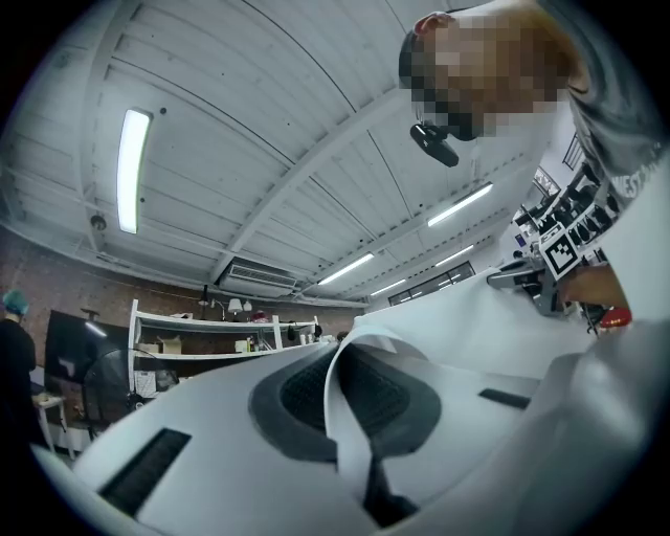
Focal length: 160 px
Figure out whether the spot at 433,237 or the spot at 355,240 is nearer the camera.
The spot at 355,240.
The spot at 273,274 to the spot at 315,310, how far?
About 2.06 m.
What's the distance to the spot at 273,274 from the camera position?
About 2.68 m.
